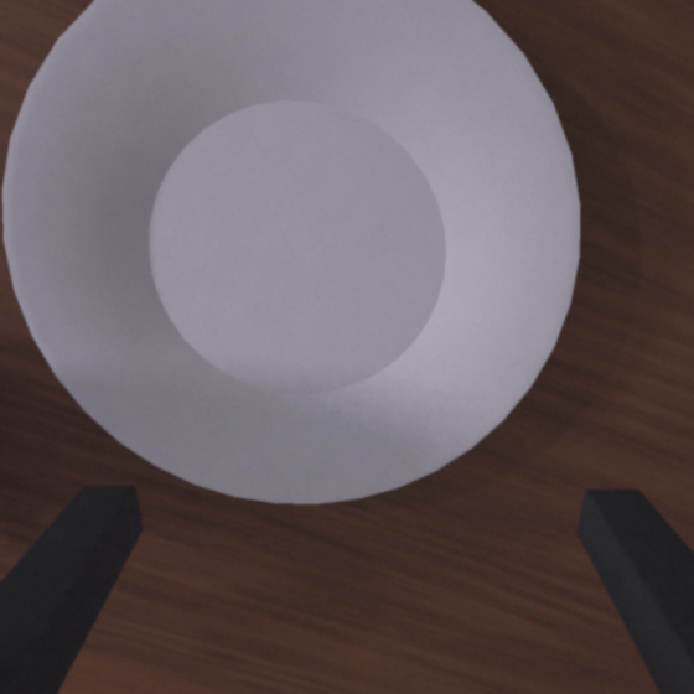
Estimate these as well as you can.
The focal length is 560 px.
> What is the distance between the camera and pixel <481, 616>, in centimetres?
Approximately 23.9 centimetres.
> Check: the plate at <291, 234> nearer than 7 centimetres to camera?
No.
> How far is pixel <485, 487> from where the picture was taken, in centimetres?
Approximately 21.3 centimetres.
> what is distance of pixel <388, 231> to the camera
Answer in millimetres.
Approximately 171 millimetres.
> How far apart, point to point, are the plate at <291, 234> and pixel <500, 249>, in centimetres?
Approximately 6.3 centimetres.
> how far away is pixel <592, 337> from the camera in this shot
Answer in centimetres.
Approximately 18.9 centimetres.
